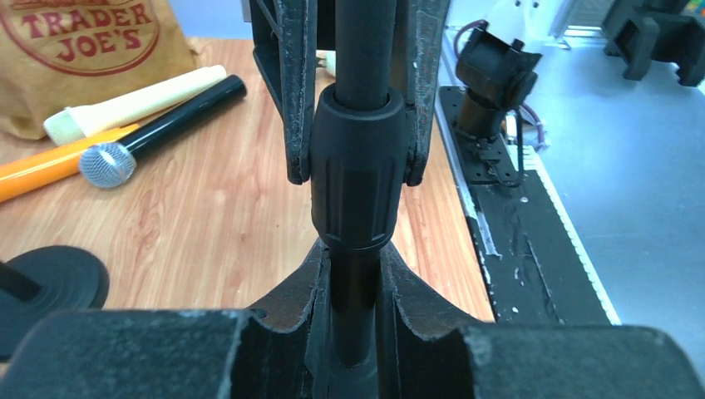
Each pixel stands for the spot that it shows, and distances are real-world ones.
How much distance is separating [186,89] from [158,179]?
5.87 inches

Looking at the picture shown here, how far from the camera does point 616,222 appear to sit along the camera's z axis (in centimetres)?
44.8

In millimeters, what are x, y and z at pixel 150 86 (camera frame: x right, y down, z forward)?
(-283, -158, 482)

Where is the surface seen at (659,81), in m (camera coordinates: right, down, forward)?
(0.560, -0.227, 0.662)

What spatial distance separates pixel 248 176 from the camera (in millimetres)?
449

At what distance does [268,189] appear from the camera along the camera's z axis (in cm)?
43.8

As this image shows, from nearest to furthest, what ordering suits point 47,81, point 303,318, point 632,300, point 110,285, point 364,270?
point 303,318 < point 364,270 < point 110,285 < point 632,300 < point 47,81

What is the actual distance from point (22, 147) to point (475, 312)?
0.57 meters

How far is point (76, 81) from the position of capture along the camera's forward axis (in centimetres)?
42.9

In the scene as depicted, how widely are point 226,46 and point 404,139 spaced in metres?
0.63

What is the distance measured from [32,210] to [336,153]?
1.558 ft

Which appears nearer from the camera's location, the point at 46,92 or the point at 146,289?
the point at 146,289

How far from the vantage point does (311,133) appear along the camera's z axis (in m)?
0.09

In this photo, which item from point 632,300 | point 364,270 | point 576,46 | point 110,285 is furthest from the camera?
point 576,46

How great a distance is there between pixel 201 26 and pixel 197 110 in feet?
0.92

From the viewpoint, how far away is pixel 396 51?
0.10 meters

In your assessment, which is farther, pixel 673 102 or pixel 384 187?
pixel 673 102

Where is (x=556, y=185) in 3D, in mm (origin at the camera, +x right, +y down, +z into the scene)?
(264, -23, 478)

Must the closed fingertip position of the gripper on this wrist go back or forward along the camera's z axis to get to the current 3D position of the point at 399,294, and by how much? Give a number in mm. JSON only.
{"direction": "back", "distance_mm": 61}

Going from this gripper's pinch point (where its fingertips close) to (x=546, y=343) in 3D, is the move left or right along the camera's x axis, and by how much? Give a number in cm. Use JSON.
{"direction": "right", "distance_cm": 1.9}

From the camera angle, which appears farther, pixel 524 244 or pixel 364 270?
pixel 524 244

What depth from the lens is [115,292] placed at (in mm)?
348

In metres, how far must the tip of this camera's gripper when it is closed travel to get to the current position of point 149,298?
0.29

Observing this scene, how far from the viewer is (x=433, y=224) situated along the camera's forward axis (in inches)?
16.88

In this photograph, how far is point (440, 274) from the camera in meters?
0.39

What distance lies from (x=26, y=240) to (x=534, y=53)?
0.59m

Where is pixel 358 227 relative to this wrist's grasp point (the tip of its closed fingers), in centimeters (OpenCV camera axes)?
(0.1, -1.1, -5.3)
